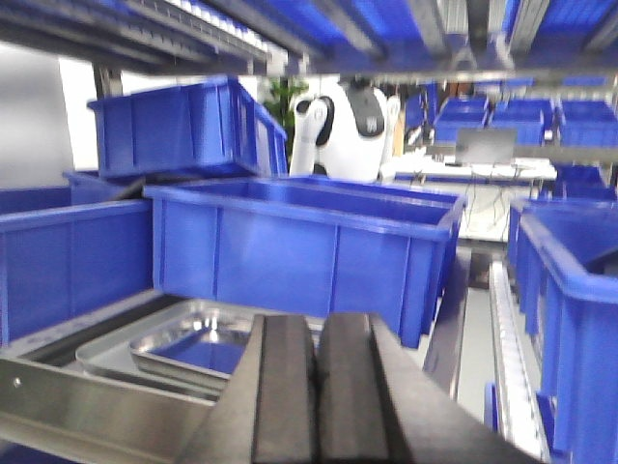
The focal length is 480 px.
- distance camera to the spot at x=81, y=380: 44.8 cm
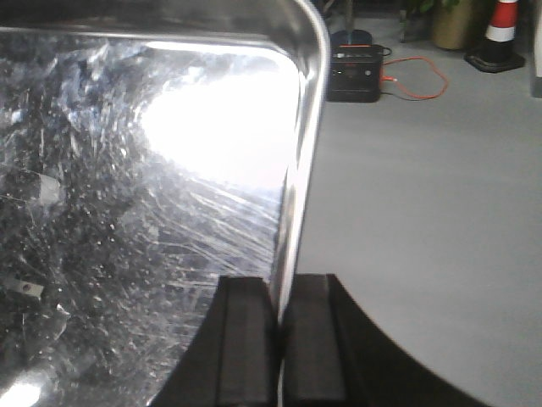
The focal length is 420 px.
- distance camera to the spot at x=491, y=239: 120.7 cm
